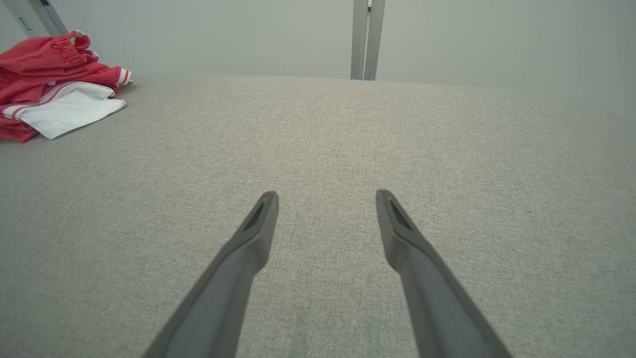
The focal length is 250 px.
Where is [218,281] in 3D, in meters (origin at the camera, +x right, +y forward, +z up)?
(-0.027, 0.066, -0.028)

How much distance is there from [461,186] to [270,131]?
9.02 inches

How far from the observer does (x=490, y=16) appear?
1.890 feet

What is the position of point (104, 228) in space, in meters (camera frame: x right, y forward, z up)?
(-0.209, 0.233, -0.050)

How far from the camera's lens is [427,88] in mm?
418

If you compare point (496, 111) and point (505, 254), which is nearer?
point (505, 254)

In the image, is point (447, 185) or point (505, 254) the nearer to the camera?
point (505, 254)

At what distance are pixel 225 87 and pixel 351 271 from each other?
386 millimetres

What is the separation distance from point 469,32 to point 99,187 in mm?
813

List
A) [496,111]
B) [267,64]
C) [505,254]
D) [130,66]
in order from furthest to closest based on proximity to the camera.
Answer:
[130,66] → [267,64] → [496,111] → [505,254]

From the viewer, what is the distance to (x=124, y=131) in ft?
1.104

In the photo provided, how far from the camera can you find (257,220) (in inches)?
3.56

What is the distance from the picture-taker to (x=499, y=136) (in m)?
0.303

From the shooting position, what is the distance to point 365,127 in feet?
1.048

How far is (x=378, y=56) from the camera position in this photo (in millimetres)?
695

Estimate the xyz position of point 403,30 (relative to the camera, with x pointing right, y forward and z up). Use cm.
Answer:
(22.5, 63.6, 38.7)

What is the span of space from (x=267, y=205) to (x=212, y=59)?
85.3 centimetres

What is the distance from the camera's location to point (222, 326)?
59 millimetres

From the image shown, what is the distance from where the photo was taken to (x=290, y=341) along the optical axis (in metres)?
0.170

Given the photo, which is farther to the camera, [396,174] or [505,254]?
[396,174]

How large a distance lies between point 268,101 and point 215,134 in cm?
10.2

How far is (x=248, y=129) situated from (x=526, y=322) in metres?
0.332

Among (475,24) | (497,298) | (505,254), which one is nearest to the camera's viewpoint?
(497,298)
